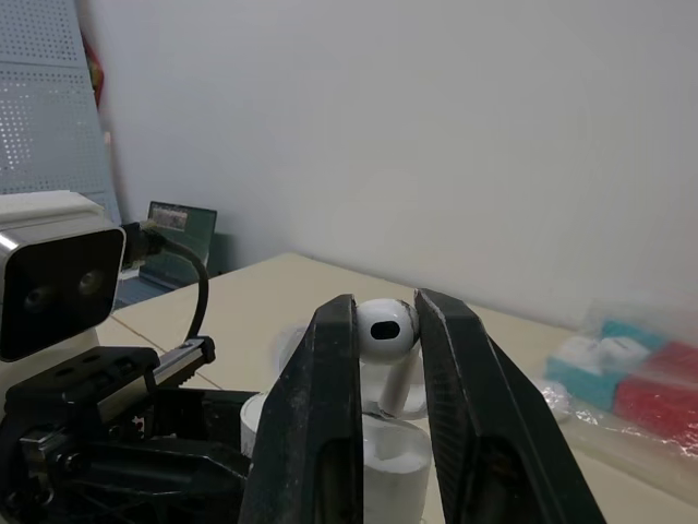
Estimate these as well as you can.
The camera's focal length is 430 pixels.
The surface at [358, 355] lies at roughly 7.3 centimetres from the camera.
The surface at [187, 223] lies at roughly 104.5 centimetres from the camera.
The surface at [160, 418] lies at roughly 15.2 centimetres from the camera.
The surface at [589, 319] lies at roughly 58.1 centimetres from the camera.
The surface at [307, 250] lies at roughly 90.1 centimetres from the camera.
The surface at [101, 360] lies at roughly 13.8 centimetres from the camera.
The camera sees the surface at [678, 433] at a depth of 36.9 centimetres.
